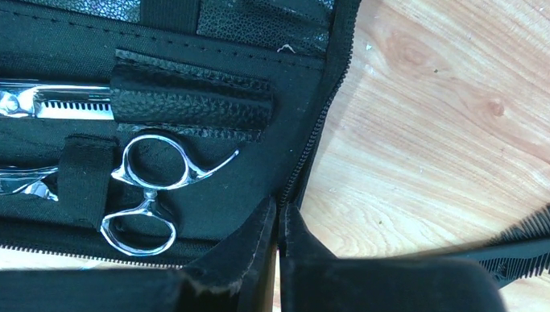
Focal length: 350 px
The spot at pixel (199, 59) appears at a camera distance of 12.2 centimetres.
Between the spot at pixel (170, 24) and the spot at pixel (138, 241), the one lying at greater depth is the spot at pixel (138, 241).
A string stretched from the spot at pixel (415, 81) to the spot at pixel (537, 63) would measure 5.1 centimetres.
